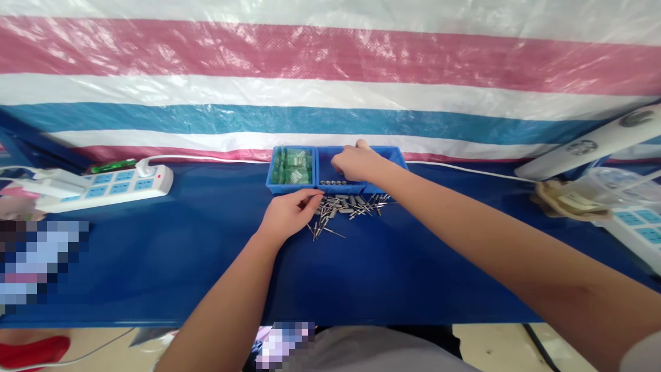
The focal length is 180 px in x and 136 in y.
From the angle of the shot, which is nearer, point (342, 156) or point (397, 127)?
point (342, 156)

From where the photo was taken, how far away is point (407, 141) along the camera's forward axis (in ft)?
1.472

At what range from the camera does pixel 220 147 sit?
40.1cm

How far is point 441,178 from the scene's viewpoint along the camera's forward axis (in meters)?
0.539

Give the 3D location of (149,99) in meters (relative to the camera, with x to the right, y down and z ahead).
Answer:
(-0.301, -0.191, 0.283)

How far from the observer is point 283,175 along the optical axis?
396mm

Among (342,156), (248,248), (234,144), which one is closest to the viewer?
(248,248)

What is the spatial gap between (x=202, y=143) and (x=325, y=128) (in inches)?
10.78

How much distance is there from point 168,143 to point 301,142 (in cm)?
30.3

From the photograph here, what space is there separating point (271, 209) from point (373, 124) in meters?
0.305

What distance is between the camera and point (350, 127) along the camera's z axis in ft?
1.303

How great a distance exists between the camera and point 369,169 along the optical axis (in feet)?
1.034

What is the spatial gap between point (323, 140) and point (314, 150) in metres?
0.037

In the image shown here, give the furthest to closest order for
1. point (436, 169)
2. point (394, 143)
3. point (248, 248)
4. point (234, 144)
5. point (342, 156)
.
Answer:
point (436, 169), point (394, 143), point (234, 144), point (342, 156), point (248, 248)

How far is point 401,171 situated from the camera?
0.292 m

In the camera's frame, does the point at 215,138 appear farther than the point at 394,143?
No

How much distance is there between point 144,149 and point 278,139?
332 mm

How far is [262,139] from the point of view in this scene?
0.402m

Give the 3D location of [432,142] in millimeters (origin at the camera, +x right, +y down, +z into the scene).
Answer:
(231, -132, 446)

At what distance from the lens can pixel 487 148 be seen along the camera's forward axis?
0.451 metres

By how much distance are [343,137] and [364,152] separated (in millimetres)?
115

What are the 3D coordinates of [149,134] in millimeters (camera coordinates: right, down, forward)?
(-396, -151, 373)

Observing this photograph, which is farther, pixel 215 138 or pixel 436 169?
pixel 436 169
